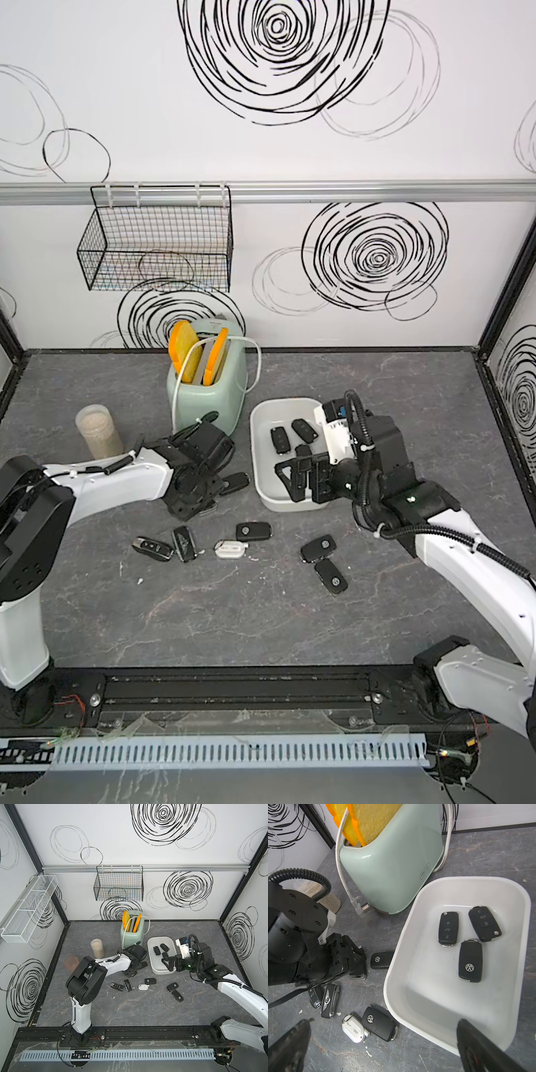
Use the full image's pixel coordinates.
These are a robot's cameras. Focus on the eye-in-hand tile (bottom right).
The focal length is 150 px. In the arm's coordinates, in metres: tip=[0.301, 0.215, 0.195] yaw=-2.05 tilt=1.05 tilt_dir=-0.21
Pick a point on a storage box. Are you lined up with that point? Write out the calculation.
Storage box: pixel (419, 1001)
Spot straight below the gripper: (426, 1027)
Offset right in the picture ≈ -0.016 m
Offset up in the picture ≈ 0.038 m
Picture right, in the arm's axes = (cos(yaw), sin(yaw)) = (cos(-2.05), sin(-2.05)) = (-0.461, -0.887)
Picture up, in the arm's axes = (-sin(yaw), cos(yaw)) = (0.887, -0.461)
Move = offset right × picture right + offset up × picture up = -0.016 × (-0.461, -0.887) + 0.038 × (0.887, -0.461) = (0.041, -0.003) m
Goal = tip + move = (0.301, 0.215) + (0.041, -0.003) = (0.342, 0.212) m
Distance to move = √(0.041² + (-0.003)²) = 0.041 m
Lined up (within 0.02 m)? 0.041 ≥ 0.02, so no
